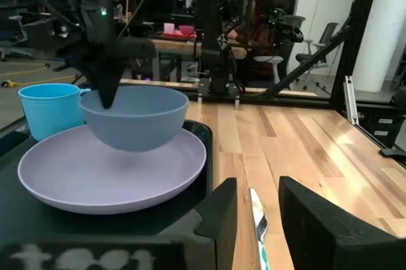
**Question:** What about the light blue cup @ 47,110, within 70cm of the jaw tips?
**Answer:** yes

